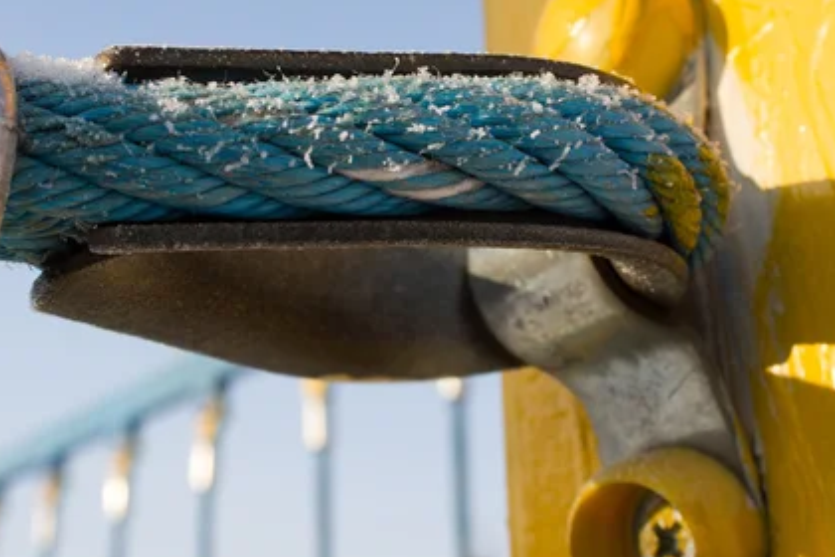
Quick check: how far is the blue rope at column 348, row 154 from the screw head at column 667, row 546? Measure in centimeters. Leave out the unit. Answer: 6.4
Tell me the distance between the camera and the blue rope. Measure in centimeters. Leave out the unit. Answer: 19.6
I'd like the distance from the camera to the metal bracket. Measure in centimeters. Leave out the unit. Answer: 23.4
